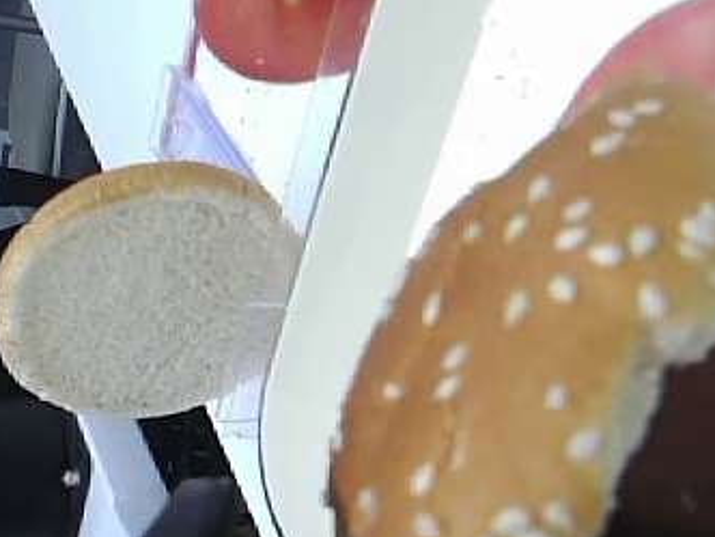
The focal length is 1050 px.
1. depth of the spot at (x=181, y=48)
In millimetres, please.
Approximately 423 millimetres.
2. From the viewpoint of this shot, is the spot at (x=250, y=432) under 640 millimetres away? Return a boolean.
True
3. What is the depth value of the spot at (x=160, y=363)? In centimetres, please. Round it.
Approximately 30 centimetres.
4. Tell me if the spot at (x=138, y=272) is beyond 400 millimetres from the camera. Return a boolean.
False
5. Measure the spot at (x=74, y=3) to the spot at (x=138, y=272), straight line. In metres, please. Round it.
Approximately 0.36 metres.
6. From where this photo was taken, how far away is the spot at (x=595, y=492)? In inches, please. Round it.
Approximately 3 inches.
